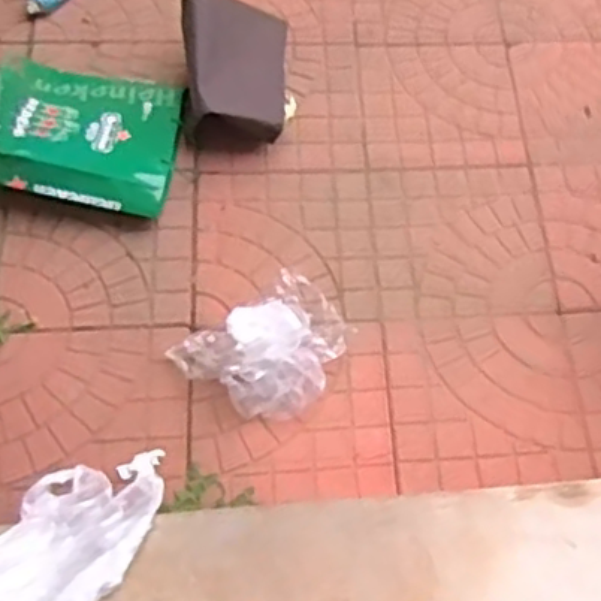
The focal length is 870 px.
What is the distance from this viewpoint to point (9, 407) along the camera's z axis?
1.89 meters

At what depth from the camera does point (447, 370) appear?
6.267 ft

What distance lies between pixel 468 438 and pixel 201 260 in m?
0.73

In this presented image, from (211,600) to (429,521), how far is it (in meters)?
0.40

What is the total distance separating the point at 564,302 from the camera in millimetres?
1985

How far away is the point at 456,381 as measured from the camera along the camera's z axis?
1.89 m

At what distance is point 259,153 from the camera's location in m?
2.22

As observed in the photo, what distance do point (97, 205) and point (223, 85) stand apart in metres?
0.42

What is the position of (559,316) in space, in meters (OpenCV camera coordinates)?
(0.606, 0.036, 1.973)

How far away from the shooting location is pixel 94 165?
6.810 ft

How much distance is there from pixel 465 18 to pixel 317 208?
841 mm

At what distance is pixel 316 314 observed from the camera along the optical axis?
1.91 metres

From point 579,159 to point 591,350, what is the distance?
0.56m

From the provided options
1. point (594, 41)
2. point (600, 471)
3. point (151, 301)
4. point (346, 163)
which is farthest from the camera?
point (594, 41)

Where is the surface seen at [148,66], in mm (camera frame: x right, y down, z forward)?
(-390, -614, 2315)

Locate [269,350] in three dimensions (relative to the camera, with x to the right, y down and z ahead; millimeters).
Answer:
(-59, 101, 1820)

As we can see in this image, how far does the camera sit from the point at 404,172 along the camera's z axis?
7.212ft

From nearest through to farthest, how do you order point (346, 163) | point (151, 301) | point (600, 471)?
1. point (600, 471)
2. point (151, 301)
3. point (346, 163)

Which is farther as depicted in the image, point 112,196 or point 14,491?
point 112,196

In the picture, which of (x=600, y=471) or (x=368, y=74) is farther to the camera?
(x=368, y=74)

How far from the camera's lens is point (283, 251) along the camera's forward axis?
6.817 feet

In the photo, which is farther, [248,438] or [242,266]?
[242,266]

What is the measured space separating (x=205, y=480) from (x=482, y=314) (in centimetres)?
71.1
